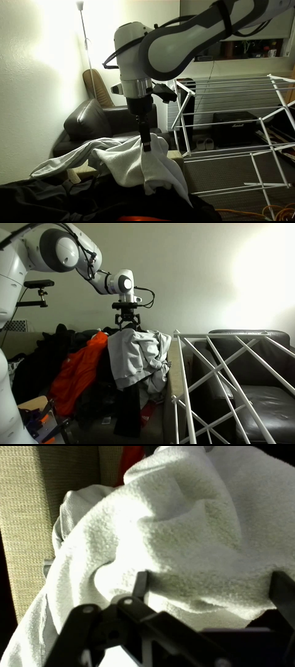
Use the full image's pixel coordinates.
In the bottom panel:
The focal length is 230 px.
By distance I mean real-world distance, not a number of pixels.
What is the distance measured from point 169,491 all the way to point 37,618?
0.236 meters

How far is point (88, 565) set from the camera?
0.176m

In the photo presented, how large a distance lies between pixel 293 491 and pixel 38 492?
0.412 meters

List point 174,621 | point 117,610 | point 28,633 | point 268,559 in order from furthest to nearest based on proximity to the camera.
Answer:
point 28,633
point 268,559
point 117,610
point 174,621

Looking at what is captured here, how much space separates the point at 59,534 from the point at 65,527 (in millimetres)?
19

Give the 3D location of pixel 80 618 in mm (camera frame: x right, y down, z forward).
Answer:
(-30, 28, 104)

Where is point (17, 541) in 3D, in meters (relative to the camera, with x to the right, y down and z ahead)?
(-0.251, -0.030, 0.462)

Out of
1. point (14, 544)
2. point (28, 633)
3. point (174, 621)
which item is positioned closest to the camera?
point (174, 621)

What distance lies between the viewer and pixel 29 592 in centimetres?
49.1

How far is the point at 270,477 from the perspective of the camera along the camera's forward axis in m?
0.182

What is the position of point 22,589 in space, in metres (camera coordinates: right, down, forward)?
(-0.256, 0.067, 0.490)

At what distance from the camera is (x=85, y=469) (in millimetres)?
557

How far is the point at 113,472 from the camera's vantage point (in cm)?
60.8

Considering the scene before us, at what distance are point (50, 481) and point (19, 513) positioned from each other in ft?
0.280

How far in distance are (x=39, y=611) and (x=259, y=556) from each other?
0.266 metres

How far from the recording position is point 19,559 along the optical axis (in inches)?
18.59

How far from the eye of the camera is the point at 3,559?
0.597 metres

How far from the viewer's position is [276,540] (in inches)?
6.15

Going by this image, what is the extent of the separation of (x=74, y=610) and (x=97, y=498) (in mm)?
397

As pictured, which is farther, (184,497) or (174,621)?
(184,497)

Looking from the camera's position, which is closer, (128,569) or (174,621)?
(174,621)

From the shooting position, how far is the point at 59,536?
0.440 m

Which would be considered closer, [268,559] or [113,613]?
[113,613]
